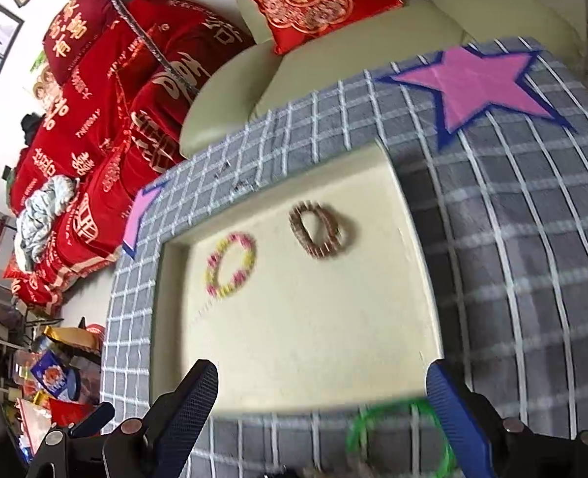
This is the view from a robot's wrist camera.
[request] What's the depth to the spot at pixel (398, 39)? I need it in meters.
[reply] 0.528 meters from the camera.
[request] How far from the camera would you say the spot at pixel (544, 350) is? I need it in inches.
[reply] Close to 5.5 inches.
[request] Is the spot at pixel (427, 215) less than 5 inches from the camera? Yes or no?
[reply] no
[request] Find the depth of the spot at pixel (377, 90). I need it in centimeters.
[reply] Looks like 33.4 centimeters.
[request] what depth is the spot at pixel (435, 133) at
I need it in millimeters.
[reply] Estimated at 264 millimeters.
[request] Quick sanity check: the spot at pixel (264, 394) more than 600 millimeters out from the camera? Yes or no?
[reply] no
